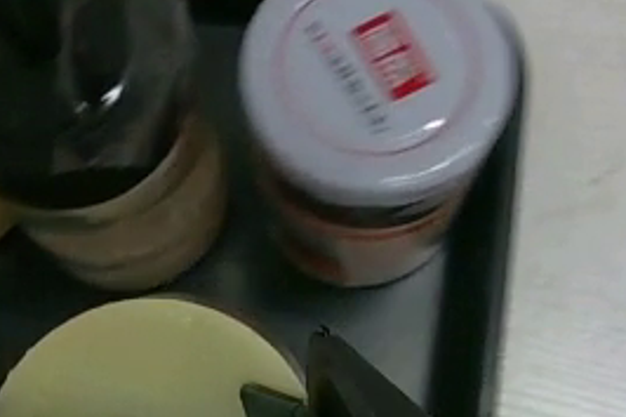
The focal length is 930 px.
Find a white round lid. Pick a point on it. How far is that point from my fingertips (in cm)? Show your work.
Where the fingertips would meet: at (158, 362), depth ≈ 14.9 cm
White round lid: at (377, 67), depth ≈ 21.0 cm
Forward = object depth − fingertip depth = 21.0 − 14.9 = 6.1 cm
Right of the fingertips ≈ 4.8 cm
Down from the fingertips ≈ -5.9 cm
Distance = √(forward² + right² + down²) = √(6.1² + 4.8² + (-5.9)²) = 9.7 cm
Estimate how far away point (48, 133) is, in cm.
20.2
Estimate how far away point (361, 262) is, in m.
0.26
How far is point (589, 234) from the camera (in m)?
0.29
